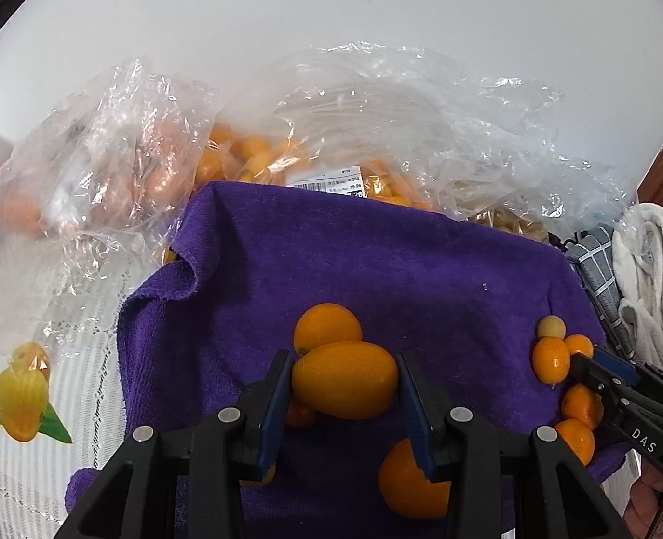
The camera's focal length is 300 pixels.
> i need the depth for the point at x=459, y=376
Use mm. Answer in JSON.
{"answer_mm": 163}
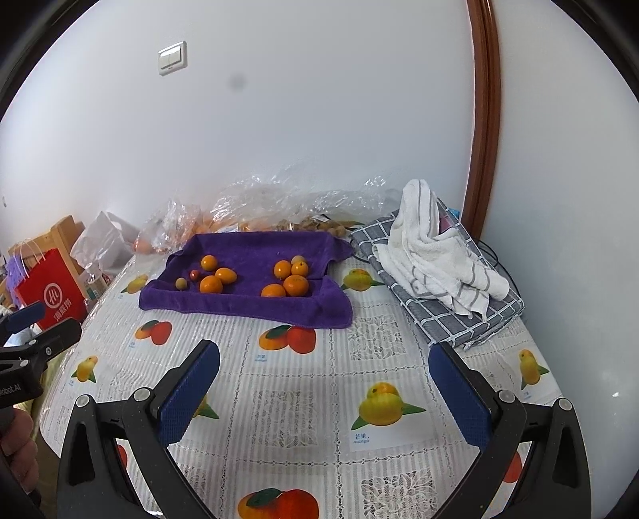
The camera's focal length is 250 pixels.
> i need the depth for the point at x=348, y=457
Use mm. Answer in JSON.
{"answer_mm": 206}
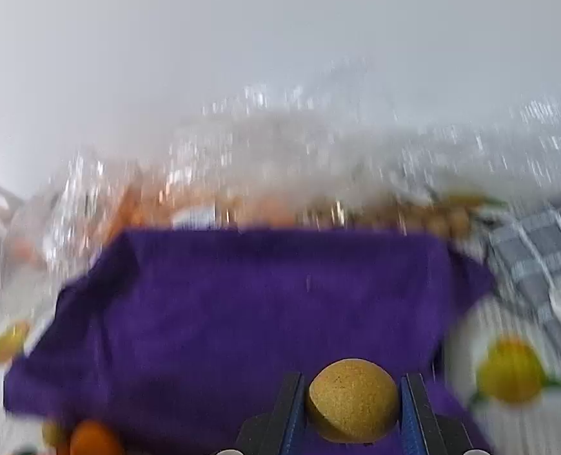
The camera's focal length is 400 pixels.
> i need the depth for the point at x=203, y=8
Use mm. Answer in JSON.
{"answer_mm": 390}
